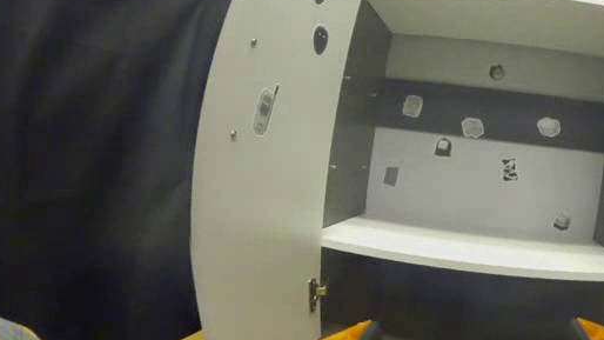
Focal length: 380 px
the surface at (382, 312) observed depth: 65.7 centimeters
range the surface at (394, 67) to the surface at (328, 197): 36.6 centimeters
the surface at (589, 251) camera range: 48.2 centimeters
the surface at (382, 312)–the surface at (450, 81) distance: 54.2 centimeters
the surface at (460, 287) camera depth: 67.8 centimeters
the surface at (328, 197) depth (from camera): 60.8 centimeters
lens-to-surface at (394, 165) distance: 76.3 centimeters
